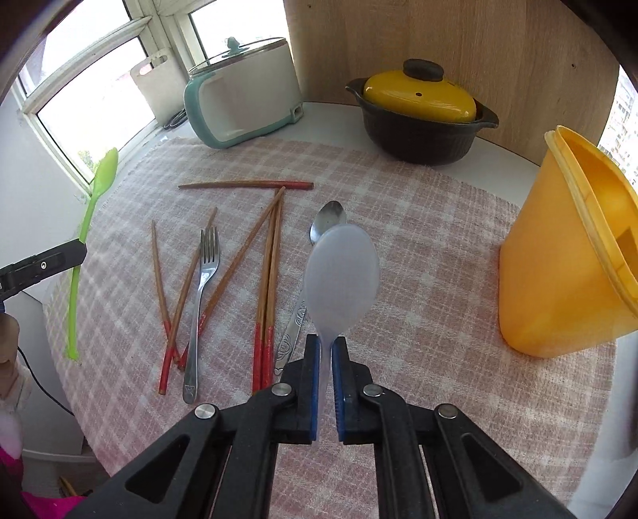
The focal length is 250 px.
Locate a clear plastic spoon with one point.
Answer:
(341, 275)

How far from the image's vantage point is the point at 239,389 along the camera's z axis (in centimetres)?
18.1

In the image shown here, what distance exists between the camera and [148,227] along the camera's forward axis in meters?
0.29

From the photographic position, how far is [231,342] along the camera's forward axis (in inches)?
7.91

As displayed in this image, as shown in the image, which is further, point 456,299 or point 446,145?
point 446,145

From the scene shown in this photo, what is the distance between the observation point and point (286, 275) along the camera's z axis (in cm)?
22.2

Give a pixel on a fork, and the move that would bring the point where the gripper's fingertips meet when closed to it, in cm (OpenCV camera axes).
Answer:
[208, 270], offset (-11.8, -4.4, 10.7)

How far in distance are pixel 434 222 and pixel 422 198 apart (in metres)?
0.03

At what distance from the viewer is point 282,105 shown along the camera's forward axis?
311 millimetres

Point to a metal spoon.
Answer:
[328, 222]

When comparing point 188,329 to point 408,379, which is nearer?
point 408,379

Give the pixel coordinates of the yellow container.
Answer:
[570,263]

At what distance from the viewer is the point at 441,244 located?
0.694 feet

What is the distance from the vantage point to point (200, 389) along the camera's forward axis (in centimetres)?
18.4

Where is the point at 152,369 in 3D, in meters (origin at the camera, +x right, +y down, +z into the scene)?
(-0.173, 0.095, 0.197)

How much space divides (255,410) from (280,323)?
0.14 metres

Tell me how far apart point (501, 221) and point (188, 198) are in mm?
402

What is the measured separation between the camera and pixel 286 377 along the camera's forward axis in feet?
0.30

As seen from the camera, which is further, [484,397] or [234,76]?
[234,76]

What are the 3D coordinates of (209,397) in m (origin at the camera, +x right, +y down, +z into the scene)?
(-0.097, 0.104, 0.180)

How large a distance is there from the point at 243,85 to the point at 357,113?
19.3cm
